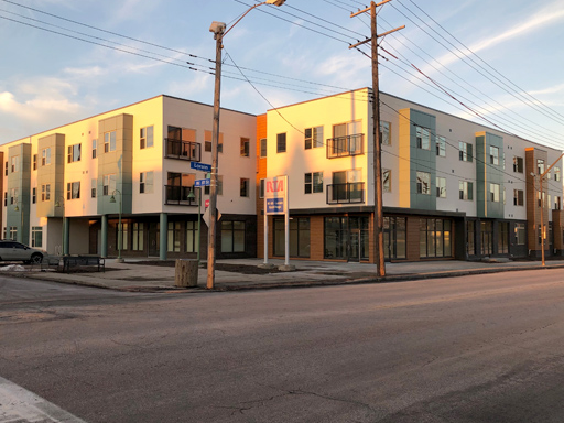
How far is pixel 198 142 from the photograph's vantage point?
123 feet

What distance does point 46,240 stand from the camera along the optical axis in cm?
4764

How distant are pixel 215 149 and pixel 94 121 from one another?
91.4ft

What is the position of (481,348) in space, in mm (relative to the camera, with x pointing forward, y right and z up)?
(8043, 3117, -2140)

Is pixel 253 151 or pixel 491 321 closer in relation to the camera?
pixel 491 321

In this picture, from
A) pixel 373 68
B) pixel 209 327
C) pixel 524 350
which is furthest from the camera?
pixel 373 68

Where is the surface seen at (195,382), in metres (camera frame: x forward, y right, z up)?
(5.90, -1.01, -1.99)

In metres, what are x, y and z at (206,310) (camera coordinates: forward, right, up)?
(12.17, -1.81, -2.36)

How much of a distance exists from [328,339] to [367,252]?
2646cm

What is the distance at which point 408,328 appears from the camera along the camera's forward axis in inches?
379

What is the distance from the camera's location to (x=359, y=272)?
85.3 ft

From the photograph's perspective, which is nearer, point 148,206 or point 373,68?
point 373,68

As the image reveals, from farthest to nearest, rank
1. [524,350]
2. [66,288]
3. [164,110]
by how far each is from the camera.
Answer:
[164,110] → [66,288] → [524,350]

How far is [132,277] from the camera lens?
2201 centimetres

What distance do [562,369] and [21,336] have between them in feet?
27.3

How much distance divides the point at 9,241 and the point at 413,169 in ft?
87.9

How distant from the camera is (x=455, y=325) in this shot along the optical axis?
10078mm

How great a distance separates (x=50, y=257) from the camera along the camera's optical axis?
29.7m

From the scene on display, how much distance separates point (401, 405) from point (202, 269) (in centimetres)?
2263

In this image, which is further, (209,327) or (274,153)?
(274,153)

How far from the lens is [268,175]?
39.7m

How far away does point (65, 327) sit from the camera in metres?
9.43

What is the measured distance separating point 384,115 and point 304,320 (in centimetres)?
2663
